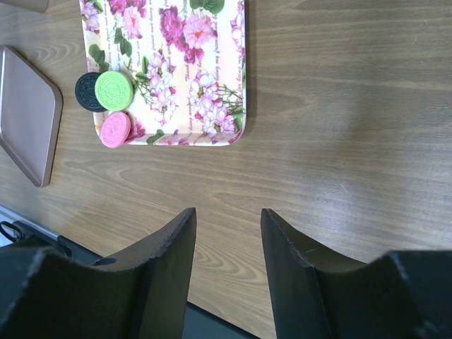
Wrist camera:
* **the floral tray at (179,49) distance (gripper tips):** 19.2 cm
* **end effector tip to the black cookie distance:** 26.7 cm
